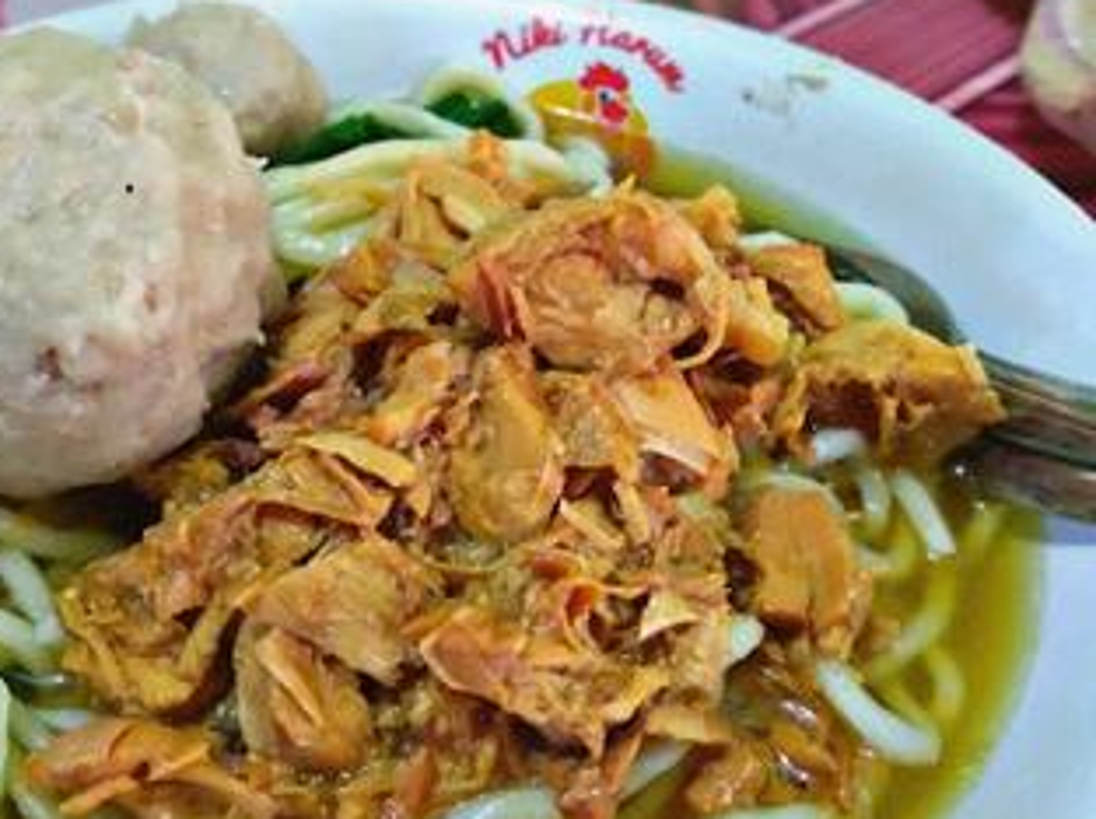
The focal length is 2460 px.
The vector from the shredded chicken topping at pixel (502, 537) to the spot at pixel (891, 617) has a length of 70 millimetres.
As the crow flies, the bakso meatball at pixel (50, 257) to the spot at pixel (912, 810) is 133 millimetres.
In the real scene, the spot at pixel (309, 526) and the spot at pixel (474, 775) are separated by 39 millimetres, point to point.
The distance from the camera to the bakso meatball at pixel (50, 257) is 311 millimetres.
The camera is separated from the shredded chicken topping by 326 millimetres.
